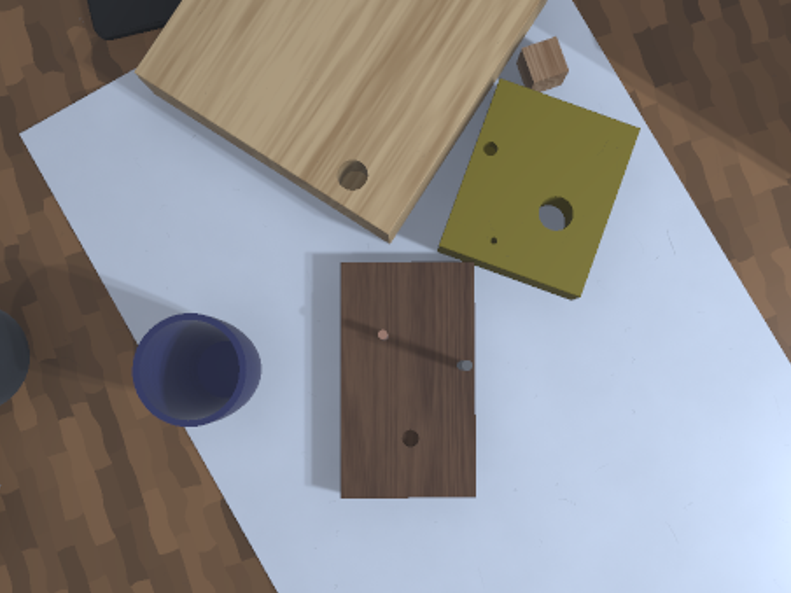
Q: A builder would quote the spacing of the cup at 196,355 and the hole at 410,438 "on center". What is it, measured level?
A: Around 5.5 in.
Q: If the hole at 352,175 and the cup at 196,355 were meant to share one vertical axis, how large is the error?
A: Around 6.3 in.
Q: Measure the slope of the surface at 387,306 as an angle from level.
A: Around 0°.
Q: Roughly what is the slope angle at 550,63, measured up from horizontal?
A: Around 0°.
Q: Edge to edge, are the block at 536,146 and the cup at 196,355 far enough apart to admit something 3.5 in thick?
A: Yep.
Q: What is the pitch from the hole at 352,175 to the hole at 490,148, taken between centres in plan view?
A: Around 3.8 in.
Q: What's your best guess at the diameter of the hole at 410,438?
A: Around 0.5 in.
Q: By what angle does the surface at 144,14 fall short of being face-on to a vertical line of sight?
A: Around 1°.
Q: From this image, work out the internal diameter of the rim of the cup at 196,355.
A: Around 2.4 in.
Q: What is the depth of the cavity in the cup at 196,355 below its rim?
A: Around 3.4 in.
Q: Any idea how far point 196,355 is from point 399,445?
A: Around 6.2 in.
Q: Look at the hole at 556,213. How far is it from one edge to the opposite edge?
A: Around 0.9 in.
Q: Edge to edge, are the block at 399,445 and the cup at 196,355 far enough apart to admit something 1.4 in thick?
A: Yep.
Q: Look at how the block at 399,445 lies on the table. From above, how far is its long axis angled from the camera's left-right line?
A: Around 90°.
